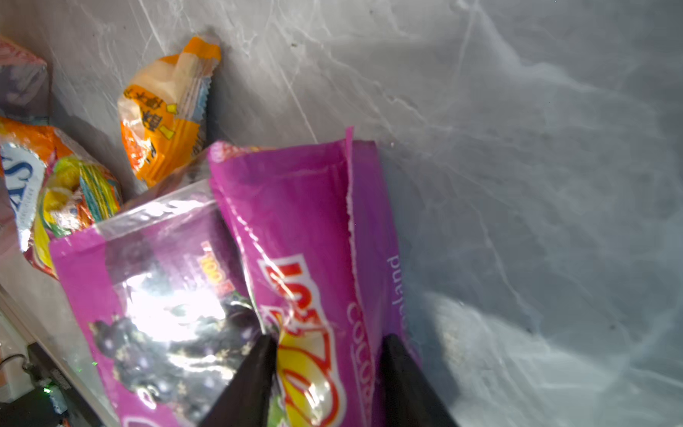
What's the distance to point [505, 395] from the camera position (mm)? 111 mm.
What's the z-distance of point [66, 401] from the camera (mm)? 358 mm.
How far is point [325, 240] from point [280, 131] (mm)? 79 mm.
I'd like to know the distance between point [131, 370] and point [182, 33]. [mm] 162 mm.
Using depth, how far is point [66, 401] from point [505, 395] (mm)? 553 mm.
What's the range from the camera to point [280, 131] (mm)? 128 mm.
What is the depth separation between point [325, 240] and point [182, 33], the farther of the two (mm)? 72 mm.
